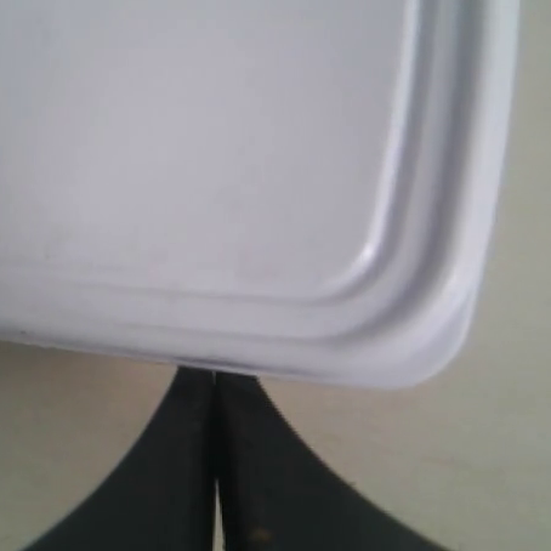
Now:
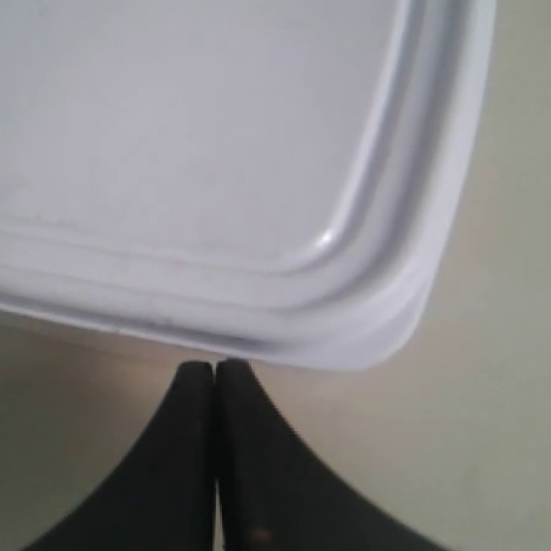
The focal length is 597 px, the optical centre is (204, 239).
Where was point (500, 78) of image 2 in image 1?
out of view
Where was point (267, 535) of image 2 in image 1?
on the gripper
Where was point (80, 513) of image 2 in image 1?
on the gripper
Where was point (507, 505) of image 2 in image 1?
out of view
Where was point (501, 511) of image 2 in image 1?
out of view
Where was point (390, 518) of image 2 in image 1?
on the gripper
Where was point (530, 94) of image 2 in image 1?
out of view
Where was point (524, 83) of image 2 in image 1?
out of view
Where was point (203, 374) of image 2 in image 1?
on the gripper
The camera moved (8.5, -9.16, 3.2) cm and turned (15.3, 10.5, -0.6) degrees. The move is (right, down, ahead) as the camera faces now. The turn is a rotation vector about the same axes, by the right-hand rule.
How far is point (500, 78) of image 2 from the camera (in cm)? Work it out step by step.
In image 1: out of view, so can't triangulate
Depth: about 17.5 cm
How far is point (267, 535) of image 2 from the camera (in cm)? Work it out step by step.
In image 1: it moves with the camera, so can't triangulate
Depth: about 6.3 cm
